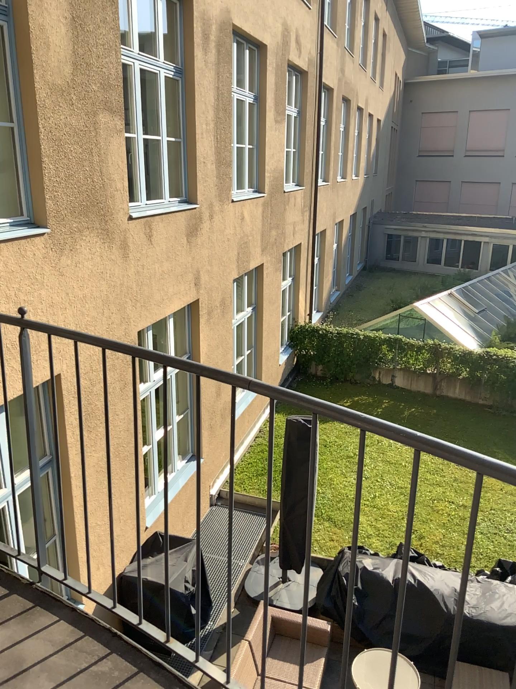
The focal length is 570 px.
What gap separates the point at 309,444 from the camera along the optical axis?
1.35m

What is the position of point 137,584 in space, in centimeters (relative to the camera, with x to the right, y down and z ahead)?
(-40, 80, 189)

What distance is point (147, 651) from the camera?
1849 millimetres

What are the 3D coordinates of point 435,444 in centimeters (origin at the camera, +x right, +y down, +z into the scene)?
(33, 19, 106)

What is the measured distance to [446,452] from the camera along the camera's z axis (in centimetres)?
102

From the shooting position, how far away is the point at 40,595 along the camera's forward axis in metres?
2.09

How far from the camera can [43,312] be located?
493 centimetres

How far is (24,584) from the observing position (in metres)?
2.14

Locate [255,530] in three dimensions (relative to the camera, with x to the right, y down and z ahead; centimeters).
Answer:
(-1, 49, 150)

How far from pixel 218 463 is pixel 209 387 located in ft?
0.68

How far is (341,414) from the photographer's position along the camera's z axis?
1208mm

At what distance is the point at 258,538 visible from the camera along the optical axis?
1.50 m

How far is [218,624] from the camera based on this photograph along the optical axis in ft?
5.47

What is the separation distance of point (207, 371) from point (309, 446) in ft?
1.17
